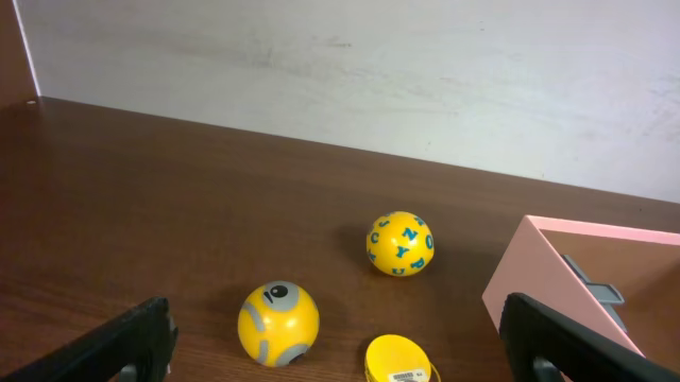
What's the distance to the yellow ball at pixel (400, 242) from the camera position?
31.9 centimetres

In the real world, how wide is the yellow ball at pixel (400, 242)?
6.3 centimetres

